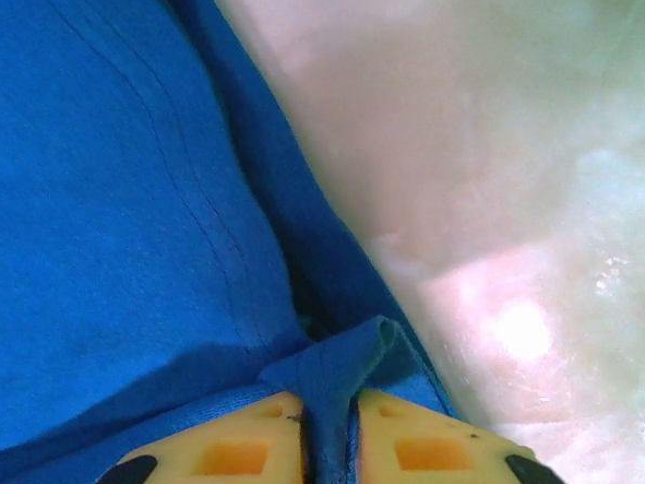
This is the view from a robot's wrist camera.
Depth to the surface at column 24, row 92, please. Use inches.
It's roughly 3.6 inches from the lens.

Say whether the surface at column 3, row 472 sits closer to the lens than the surface at column 171, row 24 does.
no

Please tell me the depth of the surface at column 172, row 274 as seen from the camera. Use inches.
The surface at column 172, row 274 sits about 4.0 inches away.

Estimate the camera's range to the surface at column 576, row 229. Use inches.
Approximately 3.9 inches.

Is the surface at column 102, row 3 nearer than 8.4 inches to the camera or not?
yes

What distance separates the surface at column 405, row 250 from the camera? Use inches.
Close to 4.2 inches.

